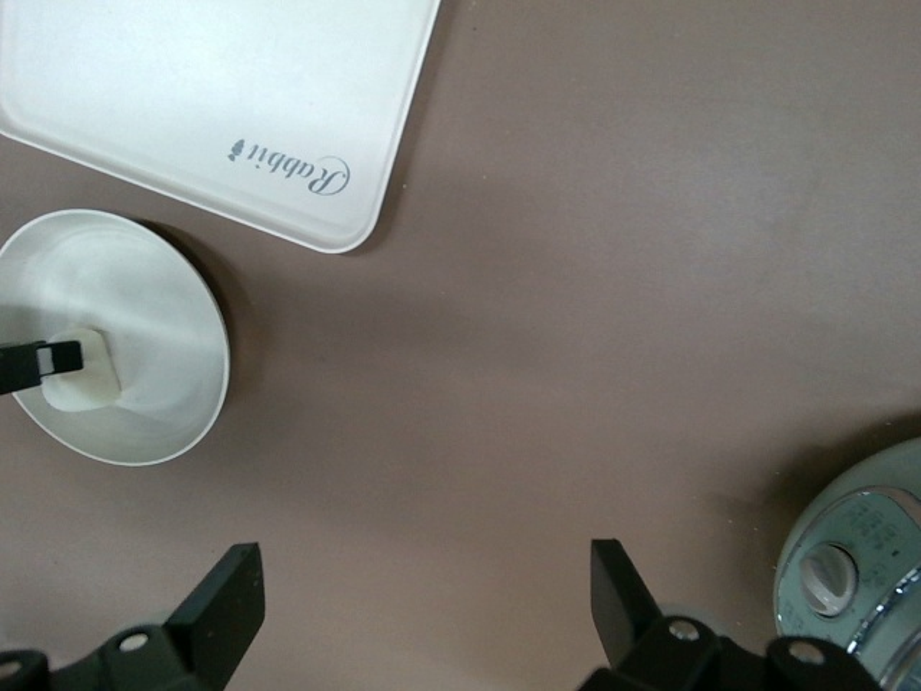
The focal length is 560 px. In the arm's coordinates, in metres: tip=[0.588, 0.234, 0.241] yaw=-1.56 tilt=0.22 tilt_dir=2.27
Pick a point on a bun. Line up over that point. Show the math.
Bun: pixel (82, 373)
Spot straight below the gripper: (502, 346)
Error right in the image ≈ -0.314 m
Error up in the image ≈ -0.021 m
Image right, in the arm's axes = (cos(yaw), sin(yaw)) = (cos(-1.56), sin(-1.56)) = (0.011, -1.000)
Image up, in the arm's axes = (-sin(yaw), cos(yaw)) = (1.000, 0.011)
Move = error right × image right + error up × image up = -0.314 × (0.011, -1.000) + (-0.021) × (1.000, 0.011) = (-0.024, 0.314) m
Target = tip + move = (0.588, 0.234) + (-0.024, 0.314) = (0.564, 0.548) m
Distance to move = √((-0.024)² + 0.314²) = 0.315 m
Lined up already (within 0.02 m)? 0.315 ≥ 0.02, so no
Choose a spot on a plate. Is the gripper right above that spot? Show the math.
Plate: pixel (159, 362)
Spot straight below the gripper: (502, 346)
Error right in the image ≈ -0.270 m
Error up in the image ≈ -0.018 m
Image right, in the arm's axes = (cos(yaw), sin(yaw)) = (cos(-1.56), sin(-1.56)) = (0.011, -1.000)
Image up, in the arm's axes = (-sin(yaw), cos(yaw)) = (1.000, 0.011)
Move = error right × image right + error up × image up = -0.270 × (0.011, -1.000) + (-0.018) × (1.000, 0.011) = (-0.021, 0.270) m
Target = tip + move = (0.588, 0.234) + (-0.021, 0.270) = (0.567, 0.504) m
Distance to move = √((-0.021)² + 0.270²) = 0.271 m
Lined up (within 0.02 m)? 0.271 ≥ 0.02, so no
